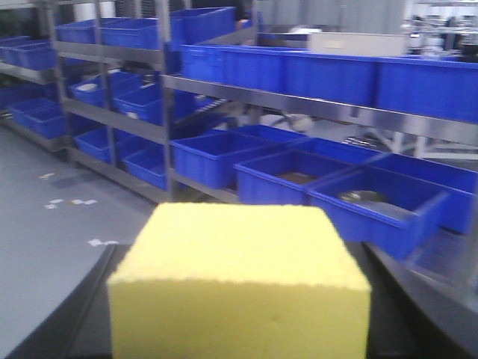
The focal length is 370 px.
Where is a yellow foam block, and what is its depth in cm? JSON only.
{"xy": [239, 277], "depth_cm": 7.2}
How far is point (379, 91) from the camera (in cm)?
121.1
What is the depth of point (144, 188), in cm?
232.4
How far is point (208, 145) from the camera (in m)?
1.973
